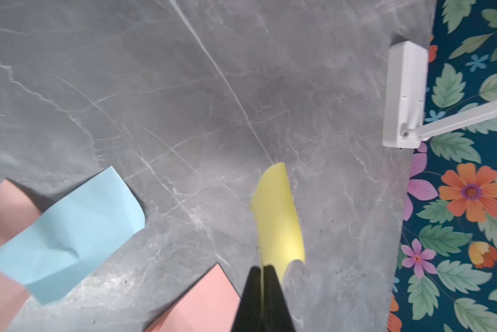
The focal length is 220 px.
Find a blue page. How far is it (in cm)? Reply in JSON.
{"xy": [48, 258], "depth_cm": 14.5}
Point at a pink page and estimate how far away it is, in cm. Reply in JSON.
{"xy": [191, 330], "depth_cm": 20.7}
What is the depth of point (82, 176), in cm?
16.1
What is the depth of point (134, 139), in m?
0.175
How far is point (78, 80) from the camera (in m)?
0.155
